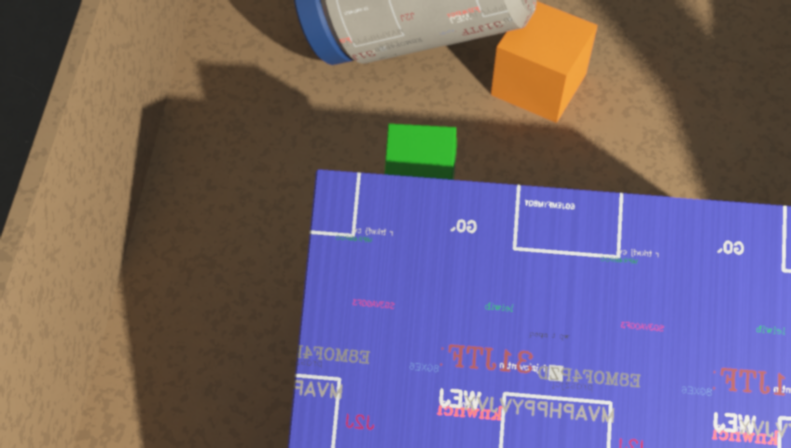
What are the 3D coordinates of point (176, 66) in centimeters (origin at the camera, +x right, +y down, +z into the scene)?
(-12.4, -8.9, 60.1)

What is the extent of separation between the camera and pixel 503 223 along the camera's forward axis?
41.1cm

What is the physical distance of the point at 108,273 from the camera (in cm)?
51.1

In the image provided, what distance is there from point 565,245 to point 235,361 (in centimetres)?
17.9

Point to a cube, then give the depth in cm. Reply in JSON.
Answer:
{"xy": [543, 62], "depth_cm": 55.1}

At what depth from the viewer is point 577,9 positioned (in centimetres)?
62.5

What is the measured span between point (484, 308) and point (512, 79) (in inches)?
7.89

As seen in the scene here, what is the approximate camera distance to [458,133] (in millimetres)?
576

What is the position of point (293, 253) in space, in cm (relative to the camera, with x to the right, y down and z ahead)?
(-5.2, 1.5, 53.5)

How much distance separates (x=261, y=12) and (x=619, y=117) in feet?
0.709

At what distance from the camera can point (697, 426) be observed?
395 millimetres

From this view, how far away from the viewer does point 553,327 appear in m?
0.403

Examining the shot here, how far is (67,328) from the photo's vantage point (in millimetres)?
460

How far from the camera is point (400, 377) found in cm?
40.2

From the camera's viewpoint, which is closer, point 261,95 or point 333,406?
point 333,406

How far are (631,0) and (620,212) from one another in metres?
0.259

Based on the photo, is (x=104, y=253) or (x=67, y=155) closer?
(x=67, y=155)

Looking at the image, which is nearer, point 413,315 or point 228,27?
point 413,315
